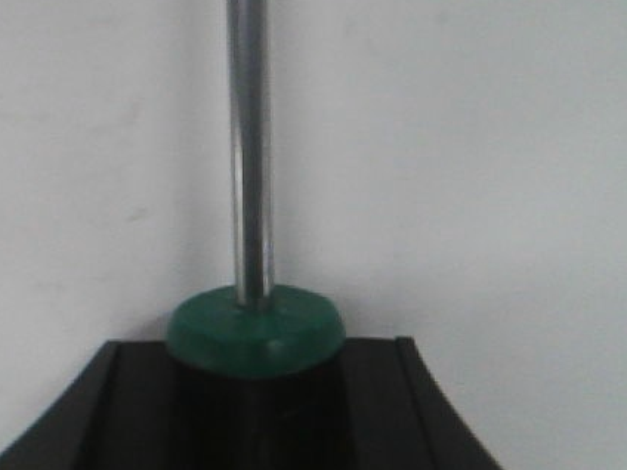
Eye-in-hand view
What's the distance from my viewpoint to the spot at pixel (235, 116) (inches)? 4.2 in.
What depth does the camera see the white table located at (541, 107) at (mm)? 128 mm.
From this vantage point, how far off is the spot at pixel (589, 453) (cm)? 14.7 cm.
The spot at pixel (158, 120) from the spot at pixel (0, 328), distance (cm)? 4.6 cm.
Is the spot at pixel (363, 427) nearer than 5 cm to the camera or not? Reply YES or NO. NO.
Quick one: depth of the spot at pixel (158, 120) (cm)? 11.9 cm.
